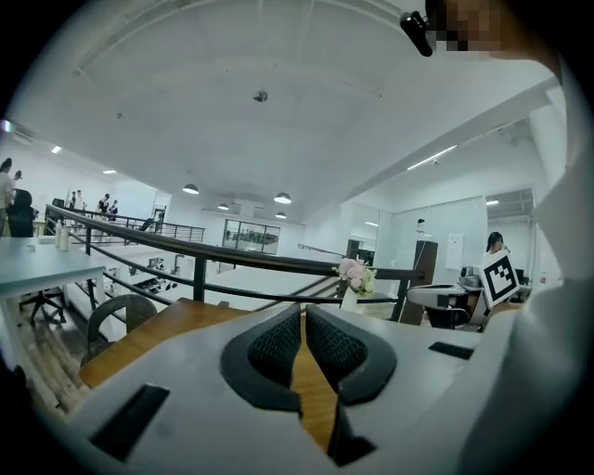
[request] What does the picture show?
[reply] A fisheye view from a gripper shows a bright, white-walled upper floor with a dark railing, desks, flowers and a few people in the background.
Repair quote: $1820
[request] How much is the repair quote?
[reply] The repair quote is $1820.
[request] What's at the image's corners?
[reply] Dark fisheye vignetting
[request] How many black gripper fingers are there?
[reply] There are two black gripper fingers.
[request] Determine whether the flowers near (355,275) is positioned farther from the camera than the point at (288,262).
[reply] No.
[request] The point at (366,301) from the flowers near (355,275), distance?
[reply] 18.0 inches.
